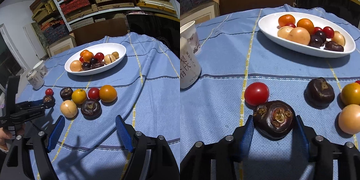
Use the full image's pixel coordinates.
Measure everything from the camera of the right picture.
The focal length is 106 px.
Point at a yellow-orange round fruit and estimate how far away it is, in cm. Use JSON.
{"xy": [352, 93], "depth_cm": 11.6}
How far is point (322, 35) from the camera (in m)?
0.193
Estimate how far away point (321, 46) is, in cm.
20.8
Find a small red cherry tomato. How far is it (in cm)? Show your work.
Location: (256, 93)
Edges: (244, 98), (269, 89)
Size in pixels = √((269 - 244)² + (98 - 89)²) = 27 px
Real size ≈ 3.2 cm
Distance = focal length · real size / size in pixels = 106 · 3.2 / 27 = 12.6 cm
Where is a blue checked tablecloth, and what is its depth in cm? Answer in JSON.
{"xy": [215, 99], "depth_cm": 14.2}
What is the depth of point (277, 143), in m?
0.113
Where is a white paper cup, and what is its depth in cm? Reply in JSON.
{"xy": [191, 35], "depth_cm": 16.2}
